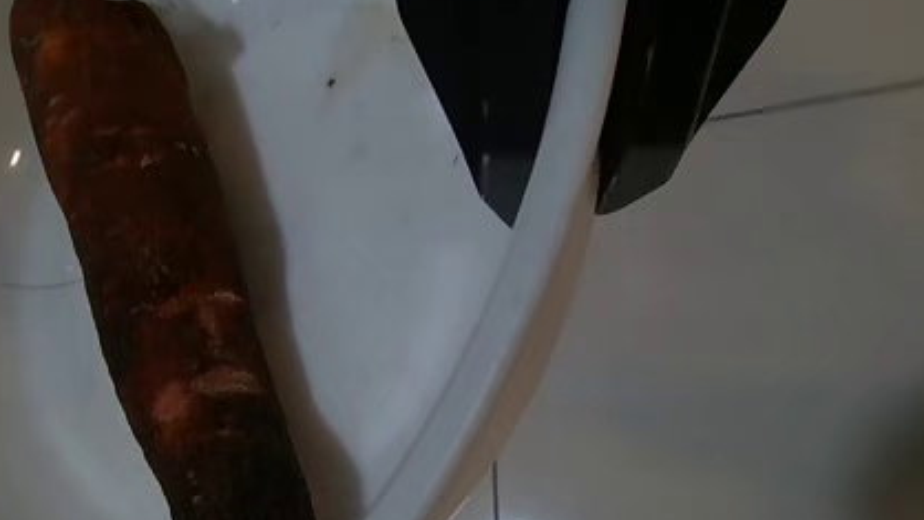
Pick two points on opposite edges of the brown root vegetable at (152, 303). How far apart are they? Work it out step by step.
Physical span ≈ 2.1 cm
Opposite edges: (96, 321), (242, 275)
Span in pixels = √((242 - 96)² + (321 - 275)²) = 153 px
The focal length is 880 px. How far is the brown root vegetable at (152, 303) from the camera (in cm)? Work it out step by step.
Distance = focal length · physical span / span in pixels = 880 · 2.1 / 153 = 12.1 cm
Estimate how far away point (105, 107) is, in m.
0.131
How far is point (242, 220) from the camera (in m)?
0.142
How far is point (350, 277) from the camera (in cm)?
12.7
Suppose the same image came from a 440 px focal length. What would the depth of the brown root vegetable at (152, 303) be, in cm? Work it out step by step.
Distance = focal length · physical span / span in pixels = 440 · 2.1 / 153 = 6.0 cm
